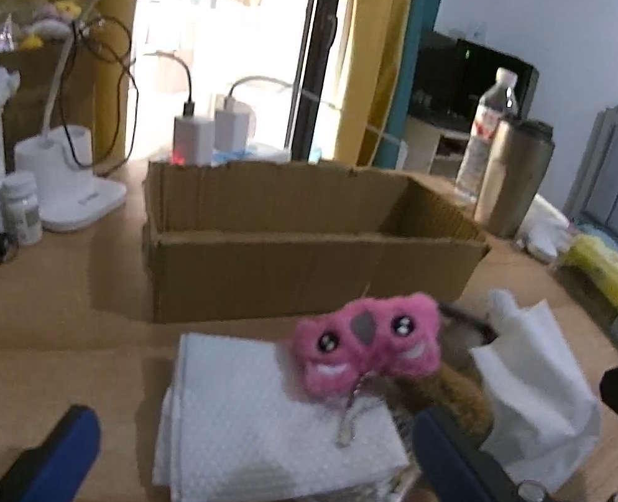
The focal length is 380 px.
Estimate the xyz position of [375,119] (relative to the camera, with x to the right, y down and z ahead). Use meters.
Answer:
(0.212, -0.407, 1.127)

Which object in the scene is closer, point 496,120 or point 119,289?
point 119,289

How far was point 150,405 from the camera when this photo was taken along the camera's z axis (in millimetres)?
179

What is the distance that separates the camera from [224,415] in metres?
0.157

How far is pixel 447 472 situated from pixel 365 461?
0.061 meters

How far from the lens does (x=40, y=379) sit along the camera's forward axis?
0.169 metres

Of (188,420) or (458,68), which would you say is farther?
(458,68)

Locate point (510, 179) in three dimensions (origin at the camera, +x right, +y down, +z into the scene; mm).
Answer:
(267, -101, 450)

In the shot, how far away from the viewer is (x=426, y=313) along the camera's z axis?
0.587ft

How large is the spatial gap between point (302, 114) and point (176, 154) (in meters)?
1.006

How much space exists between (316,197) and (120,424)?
257mm

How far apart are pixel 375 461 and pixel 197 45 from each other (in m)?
1.827

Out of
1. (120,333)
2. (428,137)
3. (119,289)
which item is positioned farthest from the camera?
(428,137)

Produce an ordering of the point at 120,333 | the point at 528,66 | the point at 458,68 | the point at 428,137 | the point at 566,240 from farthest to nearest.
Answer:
1. the point at 458,68
2. the point at 528,66
3. the point at 428,137
4. the point at 566,240
5. the point at 120,333

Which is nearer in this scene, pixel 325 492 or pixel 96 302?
pixel 325 492

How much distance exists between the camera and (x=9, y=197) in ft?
0.784

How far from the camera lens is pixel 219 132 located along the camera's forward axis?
0.460 m

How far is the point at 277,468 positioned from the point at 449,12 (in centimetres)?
232.3

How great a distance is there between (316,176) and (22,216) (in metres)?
0.261

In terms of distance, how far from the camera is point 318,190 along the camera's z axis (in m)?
0.352

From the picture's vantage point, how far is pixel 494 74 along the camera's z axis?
1623 millimetres

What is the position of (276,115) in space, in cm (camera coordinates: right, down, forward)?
(-13.1, -61.6, 165.3)

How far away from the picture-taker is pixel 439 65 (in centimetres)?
162.7
